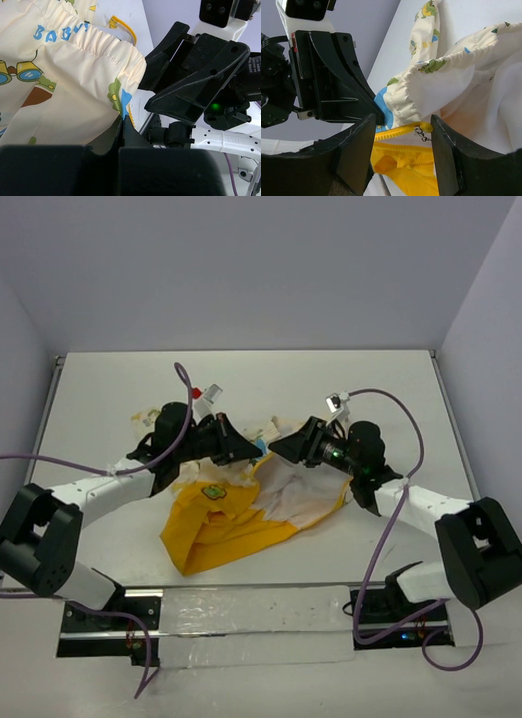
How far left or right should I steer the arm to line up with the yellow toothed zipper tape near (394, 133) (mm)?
Left by 8 millimetres
